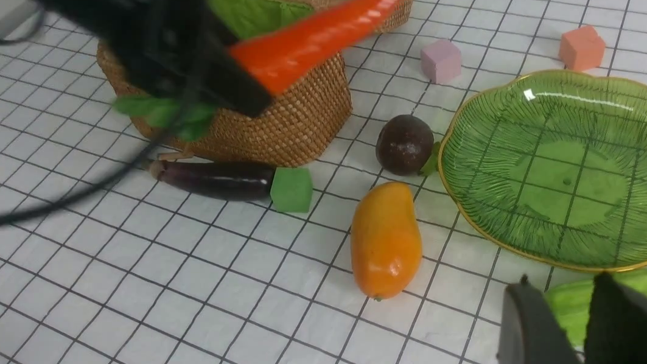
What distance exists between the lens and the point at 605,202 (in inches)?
20.55

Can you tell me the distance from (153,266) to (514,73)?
1.527 ft

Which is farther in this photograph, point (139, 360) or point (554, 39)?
point (554, 39)

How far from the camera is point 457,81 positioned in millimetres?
668

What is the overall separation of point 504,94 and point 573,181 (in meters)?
0.119

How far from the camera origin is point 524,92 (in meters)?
0.592

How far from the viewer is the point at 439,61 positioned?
648mm

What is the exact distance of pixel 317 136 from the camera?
60.9 centimetres

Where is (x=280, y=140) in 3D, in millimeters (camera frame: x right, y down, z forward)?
(-46, -44, 593)

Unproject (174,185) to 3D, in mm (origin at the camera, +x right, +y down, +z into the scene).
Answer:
(-165, 4, 623)

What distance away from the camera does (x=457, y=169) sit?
0.560 m

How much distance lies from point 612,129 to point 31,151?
2.265 ft

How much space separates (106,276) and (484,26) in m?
0.550

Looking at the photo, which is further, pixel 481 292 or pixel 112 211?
pixel 112 211

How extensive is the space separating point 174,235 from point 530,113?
405 mm

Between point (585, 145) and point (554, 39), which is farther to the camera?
point (554, 39)

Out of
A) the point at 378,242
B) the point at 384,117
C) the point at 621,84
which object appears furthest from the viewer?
the point at 384,117

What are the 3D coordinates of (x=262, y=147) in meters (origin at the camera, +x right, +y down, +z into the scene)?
(-0.066, -0.037, 0.602)

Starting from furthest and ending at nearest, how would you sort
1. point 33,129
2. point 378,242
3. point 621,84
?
point 33,129, point 621,84, point 378,242

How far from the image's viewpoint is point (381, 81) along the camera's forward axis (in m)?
0.694

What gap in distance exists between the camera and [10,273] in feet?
1.979

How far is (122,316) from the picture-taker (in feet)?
1.776

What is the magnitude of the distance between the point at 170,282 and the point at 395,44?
1.373 feet
